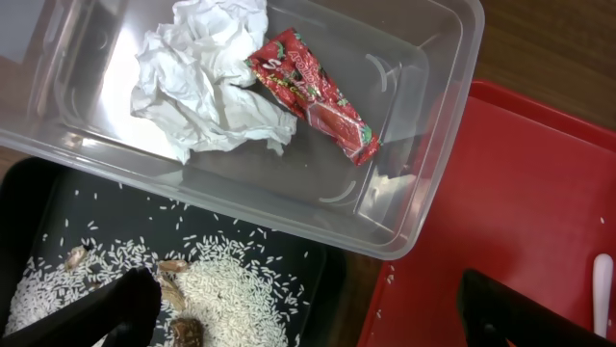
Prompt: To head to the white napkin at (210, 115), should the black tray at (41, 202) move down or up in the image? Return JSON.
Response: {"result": "up"}

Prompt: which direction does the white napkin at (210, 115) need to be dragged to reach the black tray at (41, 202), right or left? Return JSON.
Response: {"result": "left"}

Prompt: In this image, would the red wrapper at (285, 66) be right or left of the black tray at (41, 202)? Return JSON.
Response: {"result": "right"}

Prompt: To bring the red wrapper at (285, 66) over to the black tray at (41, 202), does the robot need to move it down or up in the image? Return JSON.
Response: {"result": "down"}

